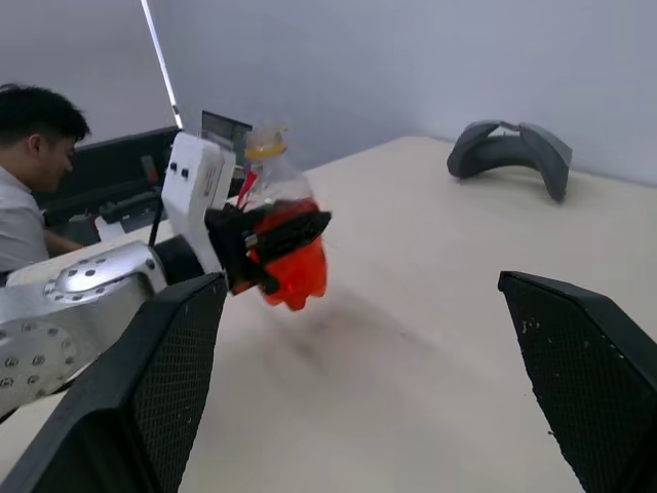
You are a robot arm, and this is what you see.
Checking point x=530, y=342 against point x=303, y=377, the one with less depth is point x=530, y=342.
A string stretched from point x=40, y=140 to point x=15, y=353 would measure eighty-eight centimetres.
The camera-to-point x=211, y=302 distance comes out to nine centimetres.
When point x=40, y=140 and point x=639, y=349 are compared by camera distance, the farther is point x=40, y=140.
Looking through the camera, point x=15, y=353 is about twenty-one centimetres away.
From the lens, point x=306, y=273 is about thirty-three centimetres away.
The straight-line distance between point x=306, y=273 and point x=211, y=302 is twenty-four centimetres.
